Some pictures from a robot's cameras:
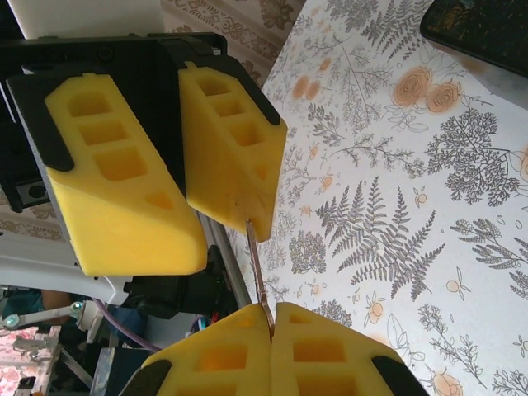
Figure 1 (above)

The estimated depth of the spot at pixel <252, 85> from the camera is 12 cm.
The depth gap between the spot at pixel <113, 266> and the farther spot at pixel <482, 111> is 16 cm.
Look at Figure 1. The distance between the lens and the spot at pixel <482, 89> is 25 cm.
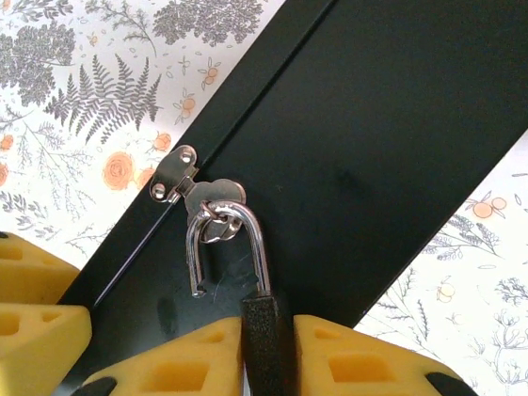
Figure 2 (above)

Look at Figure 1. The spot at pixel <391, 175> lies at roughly 30 cm from the camera.
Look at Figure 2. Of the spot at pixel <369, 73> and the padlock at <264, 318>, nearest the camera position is the padlock at <264, 318>.
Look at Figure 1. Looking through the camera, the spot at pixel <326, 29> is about 48 cm away.
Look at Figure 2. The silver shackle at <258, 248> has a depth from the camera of 10 cm.
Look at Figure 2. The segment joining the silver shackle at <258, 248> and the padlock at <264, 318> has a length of 2 cm.
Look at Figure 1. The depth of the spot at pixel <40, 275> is 37 cm.
